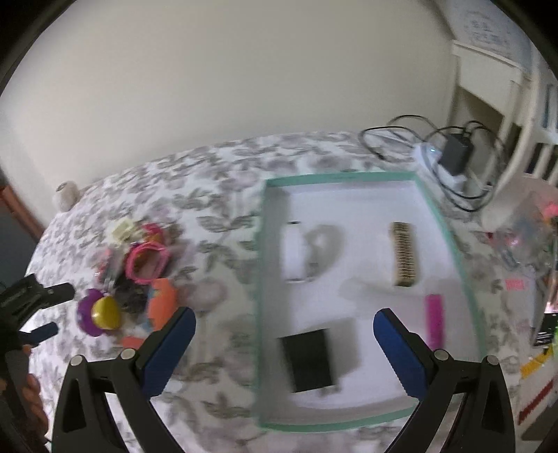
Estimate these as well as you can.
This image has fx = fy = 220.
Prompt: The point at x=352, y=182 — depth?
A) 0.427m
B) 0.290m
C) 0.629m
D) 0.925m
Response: B)

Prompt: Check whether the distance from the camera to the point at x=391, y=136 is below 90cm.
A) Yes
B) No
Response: A)

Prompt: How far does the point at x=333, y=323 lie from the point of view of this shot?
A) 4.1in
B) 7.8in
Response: B)

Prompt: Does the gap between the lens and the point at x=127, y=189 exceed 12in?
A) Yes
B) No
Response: A)

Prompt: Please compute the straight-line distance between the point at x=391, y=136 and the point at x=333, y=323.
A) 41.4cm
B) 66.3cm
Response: A)

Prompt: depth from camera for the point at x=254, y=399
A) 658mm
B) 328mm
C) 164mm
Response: C)

